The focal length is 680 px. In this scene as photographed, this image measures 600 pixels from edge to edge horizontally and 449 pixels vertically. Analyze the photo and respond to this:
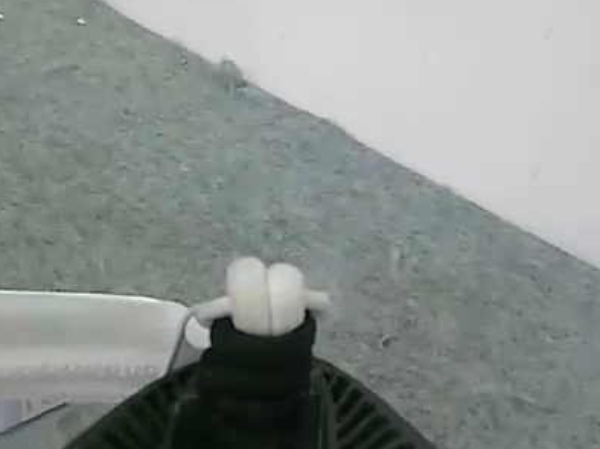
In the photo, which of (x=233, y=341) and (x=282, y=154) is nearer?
(x=233, y=341)

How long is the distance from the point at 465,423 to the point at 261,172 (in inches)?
9.18

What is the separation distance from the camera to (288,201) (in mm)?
499

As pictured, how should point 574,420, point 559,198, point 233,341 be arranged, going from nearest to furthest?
point 233,341 → point 574,420 → point 559,198

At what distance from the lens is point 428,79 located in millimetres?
559

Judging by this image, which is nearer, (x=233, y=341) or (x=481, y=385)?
(x=233, y=341)

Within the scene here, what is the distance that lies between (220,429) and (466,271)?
393 mm

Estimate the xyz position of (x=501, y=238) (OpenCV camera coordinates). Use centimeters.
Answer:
(15.3, 1.0, 52.3)

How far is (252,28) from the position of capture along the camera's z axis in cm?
62.8

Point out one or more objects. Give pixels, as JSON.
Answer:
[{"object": "white knotted cord", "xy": [265, 300]}]

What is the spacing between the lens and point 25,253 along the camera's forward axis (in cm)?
39.9

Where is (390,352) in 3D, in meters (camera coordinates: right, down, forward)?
(0.055, 0.078, 0.417)

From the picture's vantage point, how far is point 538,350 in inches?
17.35

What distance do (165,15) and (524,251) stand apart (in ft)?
1.333

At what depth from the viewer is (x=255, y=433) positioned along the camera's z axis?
0.380 feet

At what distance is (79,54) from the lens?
1.891 ft

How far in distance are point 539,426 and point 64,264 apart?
29.0 centimetres

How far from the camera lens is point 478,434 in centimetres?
38.3
